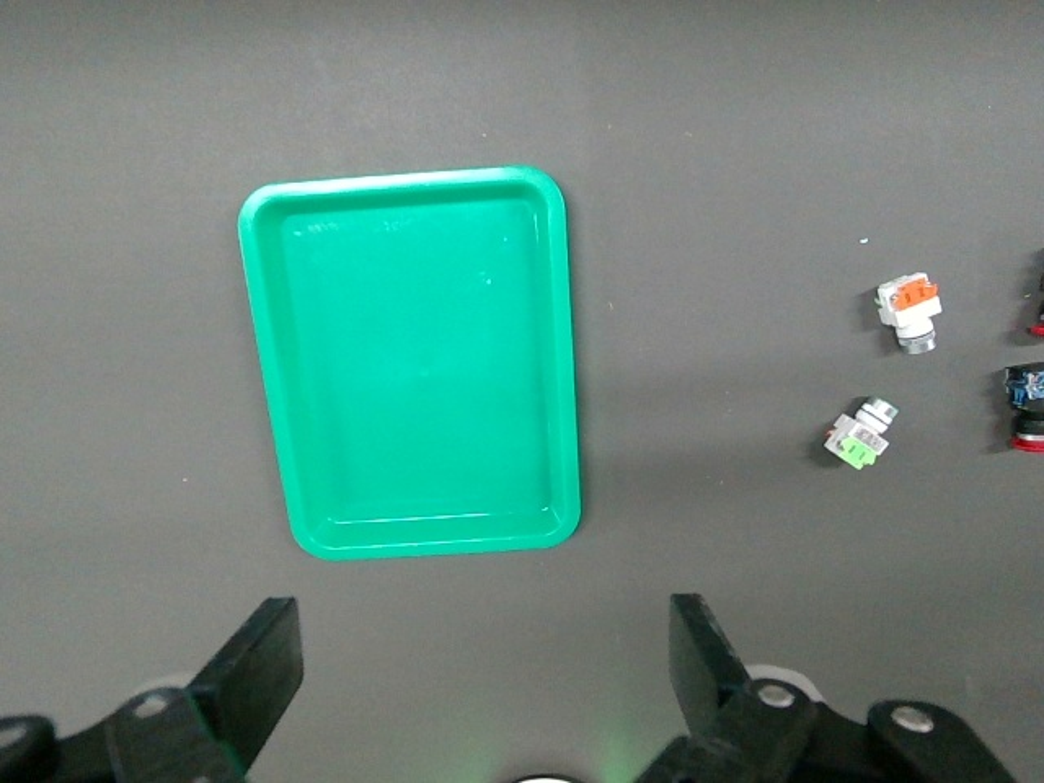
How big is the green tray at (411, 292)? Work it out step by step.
Actual size ≈ 32.9 cm
Edges: (399, 174), (425, 553)
Size in pixels = √((425 - 399)² + (553 - 174)²) = 380 px
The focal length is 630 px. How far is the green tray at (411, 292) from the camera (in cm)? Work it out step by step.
Depth = focal length · actual size / size in pixels = 630 · 32.9 / 380 = 54.5 cm
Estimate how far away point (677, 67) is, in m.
0.500
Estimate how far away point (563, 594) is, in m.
0.622
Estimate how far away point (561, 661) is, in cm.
64.2
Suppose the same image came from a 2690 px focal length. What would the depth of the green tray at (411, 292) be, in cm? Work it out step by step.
Depth = focal length · actual size / size in pixels = 2690 · 32.9 / 380 = 232.9 cm
